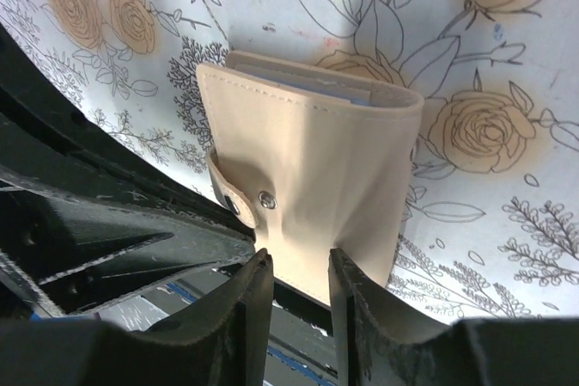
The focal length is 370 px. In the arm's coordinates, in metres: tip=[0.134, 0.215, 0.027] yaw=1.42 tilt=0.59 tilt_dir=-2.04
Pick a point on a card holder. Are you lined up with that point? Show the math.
Card holder: pixel (321, 155)
Where the gripper would land: (311, 243)
Offset right in the picture ≈ 0.006 m
Offset up in the picture ≈ 0.046 m
Picture right, in the arm's axes = (cos(yaw), sin(yaw)) = (cos(1.42), sin(1.42)) = (0.150, 0.989)
Picture up, in the arm's axes = (-sin(yaw), cos(yaw)) = (-0.989, 0.150)
Move = offset right · picture right + offset up · picture up = 0.006 · (0.150, 0.989) + 0.046 · (-0.989, 0.150) = (-0.045, 0.013) m
Goal = tip + move = (0.134, 0.215) + (-0.045, 0.013) = (0.089, 0.228) m
Distance to move = √((-0.045)² + 0.013²) = 0.047 m
Lined up (within 0.02 m)? 0.047 ≥ 0.02, so no
